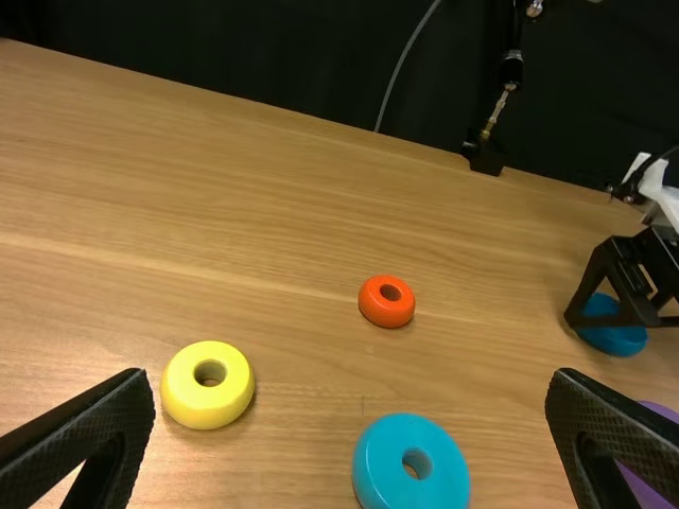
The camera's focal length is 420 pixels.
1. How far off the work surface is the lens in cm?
21.9
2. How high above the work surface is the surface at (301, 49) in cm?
6.3
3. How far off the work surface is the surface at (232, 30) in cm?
6.2
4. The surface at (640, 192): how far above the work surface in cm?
11.9
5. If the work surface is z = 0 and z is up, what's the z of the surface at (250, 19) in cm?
8.2
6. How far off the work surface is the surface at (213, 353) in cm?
2.0
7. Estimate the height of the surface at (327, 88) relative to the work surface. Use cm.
1.8
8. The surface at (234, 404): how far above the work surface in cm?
1.8
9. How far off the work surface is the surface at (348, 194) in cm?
0.0
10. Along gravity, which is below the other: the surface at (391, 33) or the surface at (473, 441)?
surface at (473, 441)
